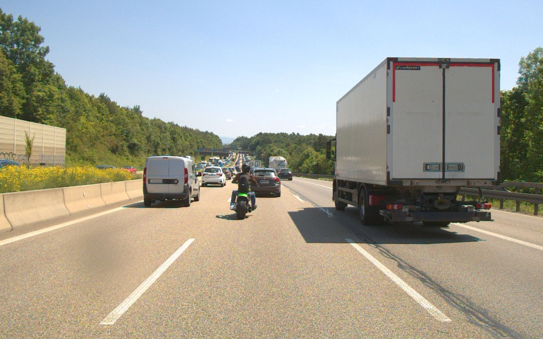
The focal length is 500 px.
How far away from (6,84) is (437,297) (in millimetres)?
62335

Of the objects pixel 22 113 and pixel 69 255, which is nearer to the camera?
pixel 69 255

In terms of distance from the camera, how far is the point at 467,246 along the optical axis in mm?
10160

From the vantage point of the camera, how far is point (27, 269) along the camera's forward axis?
7.58m

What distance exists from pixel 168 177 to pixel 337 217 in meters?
6.43

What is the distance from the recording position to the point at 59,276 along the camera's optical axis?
710 centimetres

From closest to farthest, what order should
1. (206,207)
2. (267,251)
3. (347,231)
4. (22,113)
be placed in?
1. (267,251)
2. (347,231)
3. (206,207)
4. (22,113)

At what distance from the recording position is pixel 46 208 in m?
13.9

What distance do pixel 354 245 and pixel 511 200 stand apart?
15.8m

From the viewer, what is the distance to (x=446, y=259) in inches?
341

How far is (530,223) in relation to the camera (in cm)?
1459

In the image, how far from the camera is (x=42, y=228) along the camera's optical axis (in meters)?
12.5

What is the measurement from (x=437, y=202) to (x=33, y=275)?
9364 millimetres

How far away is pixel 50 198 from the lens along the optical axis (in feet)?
46.9

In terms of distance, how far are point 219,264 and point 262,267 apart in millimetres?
713

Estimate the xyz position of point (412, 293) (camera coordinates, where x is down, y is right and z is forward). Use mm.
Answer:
(1498, 1789, 6306)

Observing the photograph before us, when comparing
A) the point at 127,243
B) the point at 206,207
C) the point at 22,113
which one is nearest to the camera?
the point at 127,243

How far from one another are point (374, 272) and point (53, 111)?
71.4 meters

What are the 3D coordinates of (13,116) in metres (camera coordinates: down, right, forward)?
(-5.81, -29.50, 57.68)

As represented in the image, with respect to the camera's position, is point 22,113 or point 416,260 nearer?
point 416,260

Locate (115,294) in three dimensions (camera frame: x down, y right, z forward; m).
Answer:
(1.45, -1.91, 6.16)

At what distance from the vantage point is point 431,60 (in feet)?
35.1

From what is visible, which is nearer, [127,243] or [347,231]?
[127,243]
